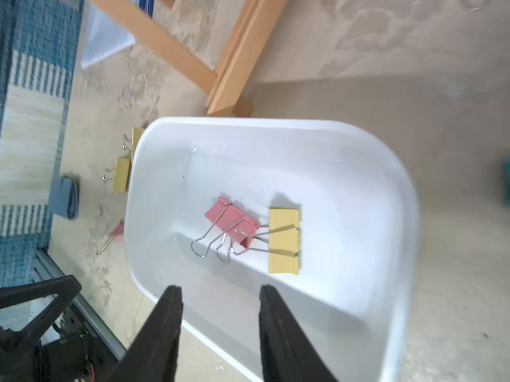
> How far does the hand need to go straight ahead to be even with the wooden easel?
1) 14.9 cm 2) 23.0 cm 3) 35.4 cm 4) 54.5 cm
1) 14.9 cm
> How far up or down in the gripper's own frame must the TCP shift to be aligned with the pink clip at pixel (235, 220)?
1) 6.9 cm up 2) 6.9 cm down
2) 6.9 cm down
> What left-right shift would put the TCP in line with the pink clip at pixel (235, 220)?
1.4 cm right
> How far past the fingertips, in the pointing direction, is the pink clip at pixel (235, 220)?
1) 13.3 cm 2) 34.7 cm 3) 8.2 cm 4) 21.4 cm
1) 13.3 cm
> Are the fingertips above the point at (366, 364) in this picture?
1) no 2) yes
2) yes
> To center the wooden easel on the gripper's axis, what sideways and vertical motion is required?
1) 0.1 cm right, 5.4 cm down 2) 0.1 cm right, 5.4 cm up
2) 0.1 cm right, 5.4 cm up
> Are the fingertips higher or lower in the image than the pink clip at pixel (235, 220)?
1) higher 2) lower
2) lower
